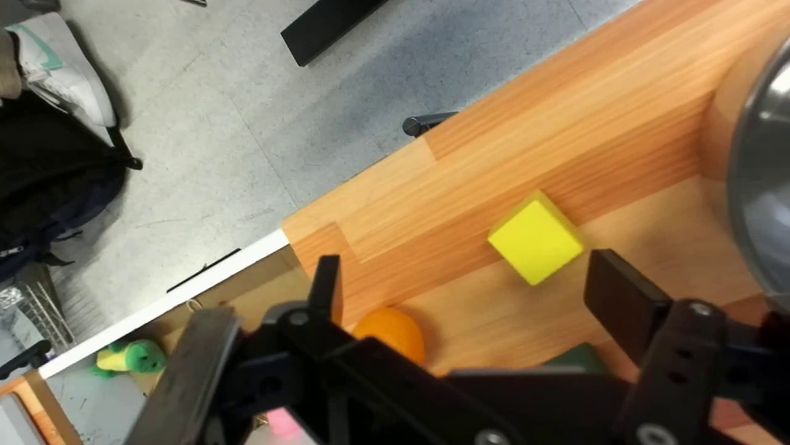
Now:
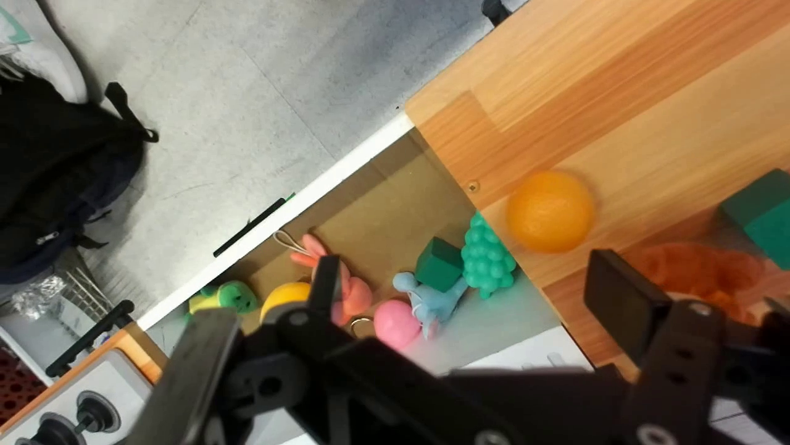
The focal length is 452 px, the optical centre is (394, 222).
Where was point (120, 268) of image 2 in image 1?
[83, 287]
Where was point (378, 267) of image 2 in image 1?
hidden
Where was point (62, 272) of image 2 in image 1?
[22, 284]
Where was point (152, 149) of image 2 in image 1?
[133, 178]
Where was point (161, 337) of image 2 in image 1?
[60, 388]
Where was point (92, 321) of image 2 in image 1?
[40, 339]
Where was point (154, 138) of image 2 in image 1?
[138, 167]
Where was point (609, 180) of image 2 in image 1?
[449, 323]
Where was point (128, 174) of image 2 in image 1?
[106, 199]
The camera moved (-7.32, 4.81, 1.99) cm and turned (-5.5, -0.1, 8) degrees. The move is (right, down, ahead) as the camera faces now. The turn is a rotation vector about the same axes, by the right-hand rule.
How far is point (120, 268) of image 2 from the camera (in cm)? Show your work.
Match in image 1: (83, 287)
Lens distortion: small
With the camera's turn undone = (83, 287) rotated by (5.5, 0.1, -8) degrees = (97, 285)
Disparity in x = 97 − 120 = -23 px
Pixels from centre = 97 − 394 = -297 px
Depth = (focal length × move right − pixels from centre × move ahead) ÷ disparity = (452 × (-7.32) − (-297) × 1.99) ÷ (-23) = (-3308.64 − (-591.03)) ÷ (-23) = -2717.61 ÷ (-23) = 118.2 cm
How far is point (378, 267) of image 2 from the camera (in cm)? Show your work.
Match in image 1: hidden, so can't triangulate
Depth ≈ 40.3 cm
